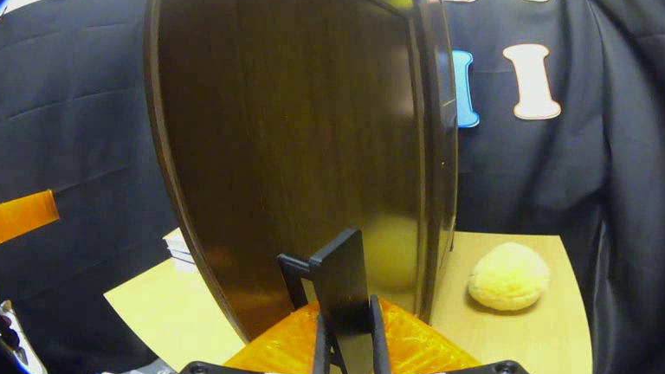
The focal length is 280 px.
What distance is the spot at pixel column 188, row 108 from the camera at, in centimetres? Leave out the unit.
9.5

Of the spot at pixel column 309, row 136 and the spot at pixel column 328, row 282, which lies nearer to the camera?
spot at pixel column 328, row 282

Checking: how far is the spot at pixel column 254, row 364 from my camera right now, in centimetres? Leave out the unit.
8.1

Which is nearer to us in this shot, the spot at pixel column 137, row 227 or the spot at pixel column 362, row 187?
spot at pixel column 362, row 187

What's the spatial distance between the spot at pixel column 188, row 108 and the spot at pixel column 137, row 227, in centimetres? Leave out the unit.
139.6

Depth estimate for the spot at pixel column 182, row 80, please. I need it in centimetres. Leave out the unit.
8.9

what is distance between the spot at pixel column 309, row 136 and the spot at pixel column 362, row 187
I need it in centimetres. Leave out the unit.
7.5

